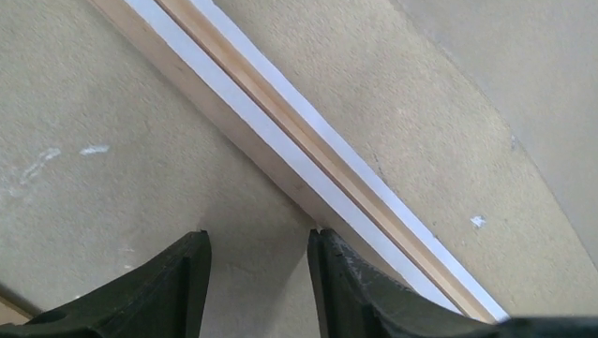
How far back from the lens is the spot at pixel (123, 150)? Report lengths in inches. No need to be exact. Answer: 5
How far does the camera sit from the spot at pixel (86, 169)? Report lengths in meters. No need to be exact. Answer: 0.14
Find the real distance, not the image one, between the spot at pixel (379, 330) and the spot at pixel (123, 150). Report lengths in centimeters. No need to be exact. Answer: 11
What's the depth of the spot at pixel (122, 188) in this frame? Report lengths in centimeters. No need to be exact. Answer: 14
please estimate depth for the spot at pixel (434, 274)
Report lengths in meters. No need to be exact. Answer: 0.17
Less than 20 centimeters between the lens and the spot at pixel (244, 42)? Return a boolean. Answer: true
